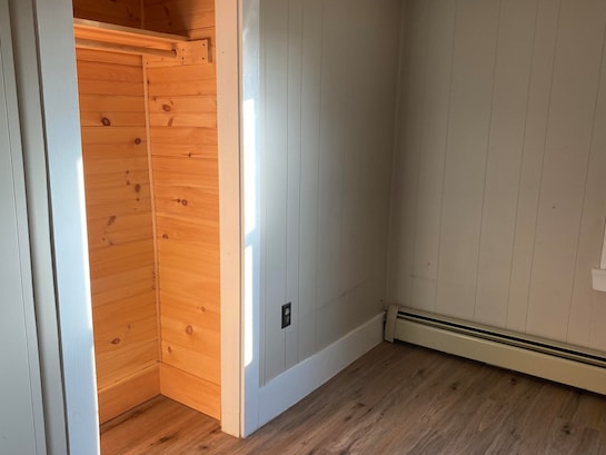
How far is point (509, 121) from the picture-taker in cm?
273

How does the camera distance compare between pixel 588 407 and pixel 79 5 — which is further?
pixel 588 407

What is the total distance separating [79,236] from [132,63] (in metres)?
1.08

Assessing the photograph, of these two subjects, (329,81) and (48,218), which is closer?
(48,218)

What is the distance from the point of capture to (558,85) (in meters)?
2.57

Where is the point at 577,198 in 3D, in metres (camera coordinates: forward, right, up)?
(2.59, 1.31, 0.14)

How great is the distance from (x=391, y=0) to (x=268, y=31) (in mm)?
1083

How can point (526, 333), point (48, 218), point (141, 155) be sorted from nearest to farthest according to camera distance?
1. point (48, 218)
2. point (141, 155)
3. point (526, 333)

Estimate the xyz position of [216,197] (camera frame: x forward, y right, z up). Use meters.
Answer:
(2.24, -0.36, 0.13)

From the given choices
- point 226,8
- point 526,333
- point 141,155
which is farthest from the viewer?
point 526,333

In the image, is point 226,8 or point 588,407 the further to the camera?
point 588,407

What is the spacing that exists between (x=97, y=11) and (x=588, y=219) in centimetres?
237

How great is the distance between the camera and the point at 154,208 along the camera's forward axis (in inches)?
97.0

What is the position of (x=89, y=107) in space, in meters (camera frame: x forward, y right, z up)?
(2.16, -0.86, 0.48)

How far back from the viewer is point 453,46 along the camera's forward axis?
9.31 feet

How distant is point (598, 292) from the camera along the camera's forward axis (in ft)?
8.55

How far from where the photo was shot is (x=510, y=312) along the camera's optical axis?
9.46 feet

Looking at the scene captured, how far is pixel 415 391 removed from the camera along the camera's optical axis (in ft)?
8.77

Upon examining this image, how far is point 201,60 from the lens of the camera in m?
2.14

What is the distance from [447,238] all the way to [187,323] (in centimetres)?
150

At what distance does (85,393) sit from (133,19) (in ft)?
5.14

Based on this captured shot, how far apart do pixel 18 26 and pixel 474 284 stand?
247cm

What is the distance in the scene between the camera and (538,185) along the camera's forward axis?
8.82 ft
